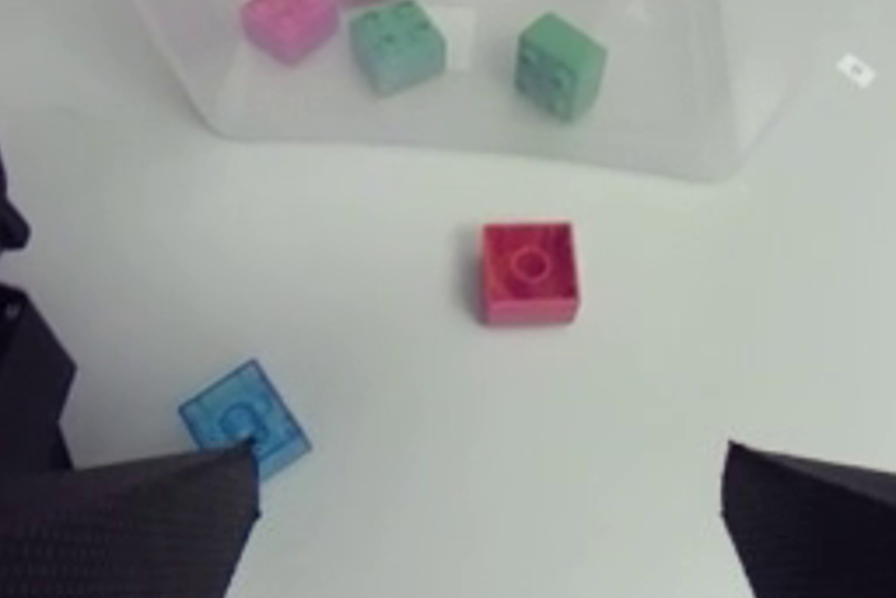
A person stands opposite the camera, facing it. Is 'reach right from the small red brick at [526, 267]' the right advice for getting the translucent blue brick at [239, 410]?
yes
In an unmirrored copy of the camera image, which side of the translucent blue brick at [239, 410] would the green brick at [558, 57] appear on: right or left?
right
